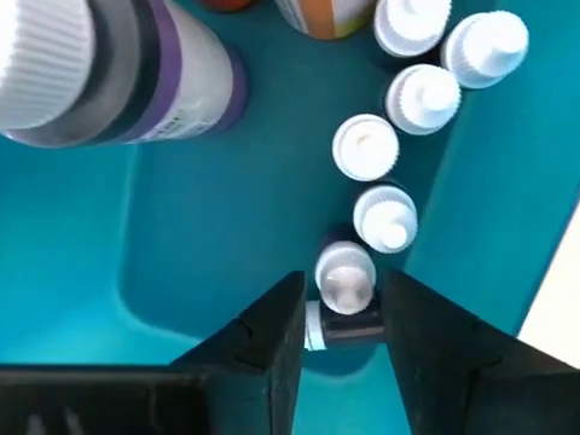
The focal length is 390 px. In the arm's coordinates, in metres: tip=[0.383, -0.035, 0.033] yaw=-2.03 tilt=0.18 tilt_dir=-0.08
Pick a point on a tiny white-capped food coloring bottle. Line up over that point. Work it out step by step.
Tiny white-capped food coloring bottle: at (343, 277)
Where the gripper would land: (347, 288)
Gap right in the image ≈ -0.001 m
Gap up in the image ≈ 0.003 m
Image right, in the arm's axes = (cos(yaw), sin(yaw)) = (cos(-2.03), sin(-2.03)) = (-0.443, -0.896)
Image up, in the arm's axes = (-sin(yaw), cos(yaw)) = (0.896, -0.443)
Move = gap right · image right + gap up · image up = -0.001 · (-0.443, -0.896) + 0.003 · (0.896, -0.443) = (0.003, 0.000) m
New position = tip + move = (0.383, -0.035) + (0.003, 0.000) = (0.386, -0.035) m
Length of the move = √(0.003² + 0.000²) = 0.003 m
Lined up before the move (within 0.02 m)? 0.003 < 0.02, so yes
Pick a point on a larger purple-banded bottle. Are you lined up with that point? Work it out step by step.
Larger purple-banded bottle: at (103, 67)
Where the gripper would land: (347, 288)
Gap right in the image ≈ -0.039 m
Gap up in the image ≈ 0.051 m
Image right, in the arm's axes = (cos(yaw), sin(yaw)) = (cos(-2.03), sin(-2.03)) = (-0.443, -0.896)
Image up, in the arm's axes = (-sin(yaw), cos(yaw)) = (0.896, -0.443)
Move = gap right · image right + gap up · image up = -0.039 · (-0.443, -0.896) + 0.051 · (0.896, -0.443) = (0.063, 0.012) m
New position = tip + move = (0.383, -0.035) + (0.063, 0.012) = (0.446, -0.023) m
Length of the move = √(0.063² + 0.012²) = 0.064 m
Lined up (within 0.02 m)? 0.064 ≥ 0.02, so no
